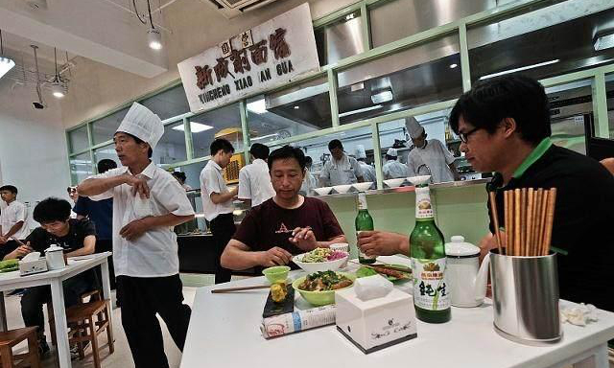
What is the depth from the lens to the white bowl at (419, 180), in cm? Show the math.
Edges: (406, 180), (430, 177)
Real size parallel to the image plane: about 21.2 cm
Size in pixels = sqrt((430 - 406)^2 + (180 - 177)^2) = 24 px
Focal length: about 310 px
Depth = focal length * real size / size in pixels = 310 * 21.2 / 24 = 273.8 cm
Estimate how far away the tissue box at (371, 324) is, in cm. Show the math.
Edges: (335, 320), (416, 320)
Real size parallel to the image plane: about 17.7 cm
Size in pixels = 416 - 335 = 81 px
Depth = focal length * real size / size in pixels = 310 * 17.7 / 81 = 67.7 cm
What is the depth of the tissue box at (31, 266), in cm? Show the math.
Edges: (19, 268), (46, 264)
Real size parallel to the image plane: about 18.4 cm
Size in pixels = sqrt((46 - 19)^2 + (268 - 264)^2) = 27 px
Depth = focal length * real size / size in pixels = 310 * 18.4 / 27 = 211.3 cm
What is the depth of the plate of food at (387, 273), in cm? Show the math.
Edges: (358, 268), (411, 277)
Real size parallel to the image plane: about 19.0 cm
Size in pixels = sqrt((411 - 358)^2 + (277 - 268)^2) = 54 px
Depth = focal length * real size / size in pixels = 310 * 19.0 / 54 = 109.1 cm
